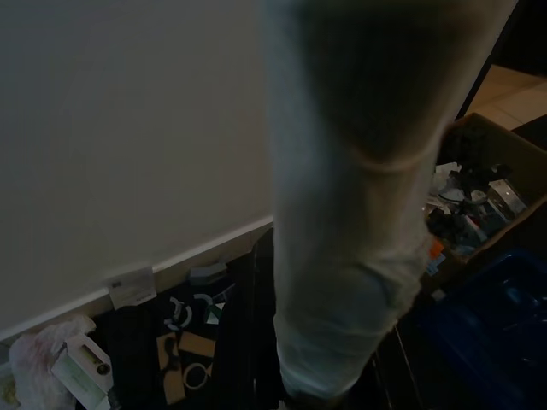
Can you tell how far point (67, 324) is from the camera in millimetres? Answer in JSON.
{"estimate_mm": 633}
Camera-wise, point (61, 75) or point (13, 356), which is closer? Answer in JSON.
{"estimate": "point (61, 75)"}
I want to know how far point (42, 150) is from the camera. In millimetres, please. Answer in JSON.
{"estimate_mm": 408}
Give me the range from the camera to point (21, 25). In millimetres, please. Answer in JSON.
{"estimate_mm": 317}
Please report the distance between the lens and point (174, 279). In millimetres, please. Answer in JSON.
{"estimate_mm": 730}
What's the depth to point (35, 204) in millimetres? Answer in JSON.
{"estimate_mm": 455}
